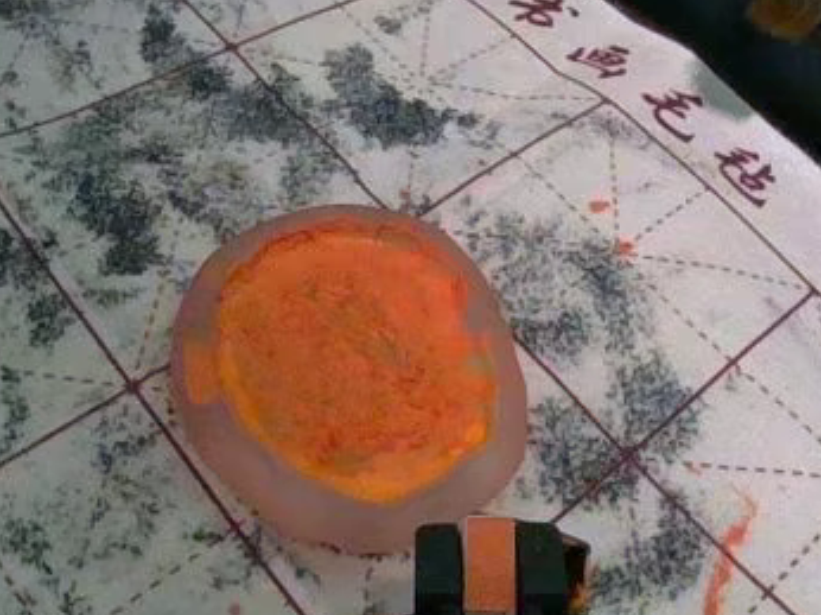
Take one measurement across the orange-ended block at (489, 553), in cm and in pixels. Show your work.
Physical size ≈ 1.5 cm
Opposite edges: (489, 518), (489, 613)
Size in pixels = 613 - 518 = 95 px
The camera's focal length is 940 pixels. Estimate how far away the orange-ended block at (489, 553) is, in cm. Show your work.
Depth = focal length · physical size / size in pixels = 940 · 1.5 / 95 = 14.8 cm
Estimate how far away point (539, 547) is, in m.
0.151
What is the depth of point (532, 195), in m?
0.314
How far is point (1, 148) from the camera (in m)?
0.293
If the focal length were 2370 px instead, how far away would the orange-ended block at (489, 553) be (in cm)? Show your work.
Depth = focal length · physical size / size in pixels = 2370 · 1.5 / 95 = 37.4 cm
